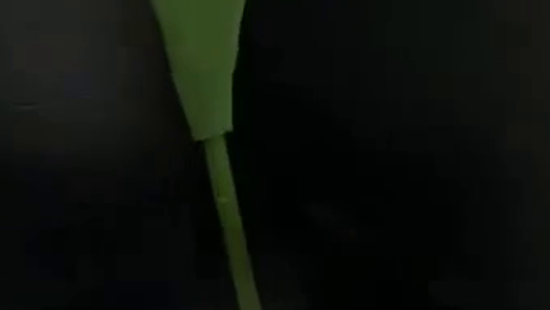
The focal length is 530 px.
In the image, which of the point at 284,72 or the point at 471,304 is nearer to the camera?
the point at 471,304

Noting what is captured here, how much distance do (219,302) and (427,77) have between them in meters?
0.063

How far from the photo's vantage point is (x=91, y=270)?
10.9 cm

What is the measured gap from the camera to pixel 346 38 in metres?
0.110

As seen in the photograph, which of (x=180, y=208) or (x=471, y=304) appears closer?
(x=471, y=304)

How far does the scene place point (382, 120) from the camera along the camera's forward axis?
113 millimetres

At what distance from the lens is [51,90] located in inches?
4.08

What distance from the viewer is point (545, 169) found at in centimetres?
11.8

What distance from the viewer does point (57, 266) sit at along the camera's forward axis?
108 millimetres

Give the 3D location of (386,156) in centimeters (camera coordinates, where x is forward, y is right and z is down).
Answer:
(11.4, 2.3, 0.0)

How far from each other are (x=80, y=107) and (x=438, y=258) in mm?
82

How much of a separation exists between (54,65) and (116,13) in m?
0.017

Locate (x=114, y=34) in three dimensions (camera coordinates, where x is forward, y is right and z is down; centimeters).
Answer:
(10.4, -3.3, -2.5)

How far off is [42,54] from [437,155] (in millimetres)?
84

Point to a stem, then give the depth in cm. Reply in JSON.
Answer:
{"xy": [236, 247], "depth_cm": 10.9}

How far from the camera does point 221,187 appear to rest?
0.106 metres

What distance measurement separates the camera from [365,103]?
11.2cm
